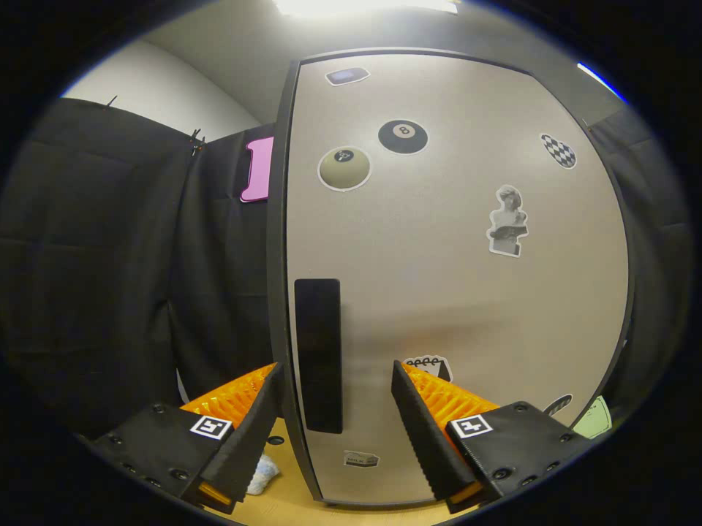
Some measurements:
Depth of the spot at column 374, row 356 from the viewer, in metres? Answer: 0.162 m
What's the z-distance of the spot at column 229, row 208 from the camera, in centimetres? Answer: 75.3 cm
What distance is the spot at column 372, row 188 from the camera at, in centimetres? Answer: 17.0 cm
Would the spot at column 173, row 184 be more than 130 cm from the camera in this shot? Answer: no
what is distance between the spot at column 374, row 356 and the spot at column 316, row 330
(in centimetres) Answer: 5.6 cm
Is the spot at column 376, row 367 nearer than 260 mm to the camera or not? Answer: yes
